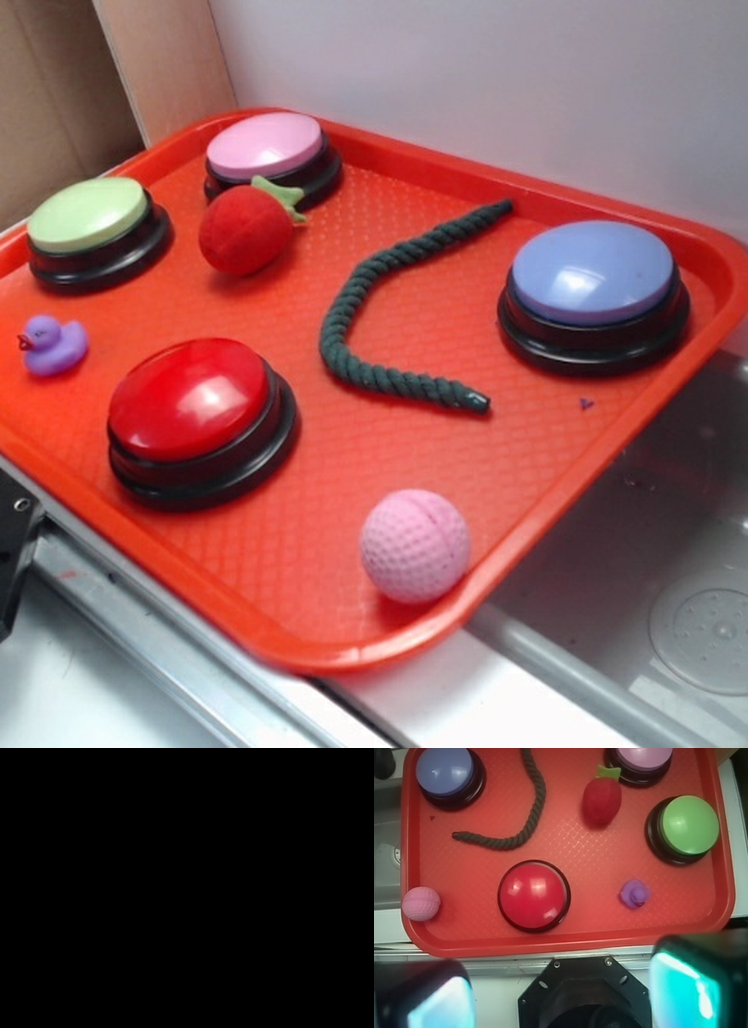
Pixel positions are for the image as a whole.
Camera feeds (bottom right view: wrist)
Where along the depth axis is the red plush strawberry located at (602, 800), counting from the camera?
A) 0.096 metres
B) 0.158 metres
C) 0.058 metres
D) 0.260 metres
D
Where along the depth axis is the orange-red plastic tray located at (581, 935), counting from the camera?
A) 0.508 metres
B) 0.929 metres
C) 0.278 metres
C
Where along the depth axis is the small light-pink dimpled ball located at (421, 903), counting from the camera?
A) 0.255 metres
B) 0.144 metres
A
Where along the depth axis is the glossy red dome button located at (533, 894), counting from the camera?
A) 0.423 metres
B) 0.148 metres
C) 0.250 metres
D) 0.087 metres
C
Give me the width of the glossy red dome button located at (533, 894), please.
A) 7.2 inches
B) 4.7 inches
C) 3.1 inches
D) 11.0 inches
C
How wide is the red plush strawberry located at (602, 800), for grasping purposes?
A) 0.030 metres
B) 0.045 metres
B
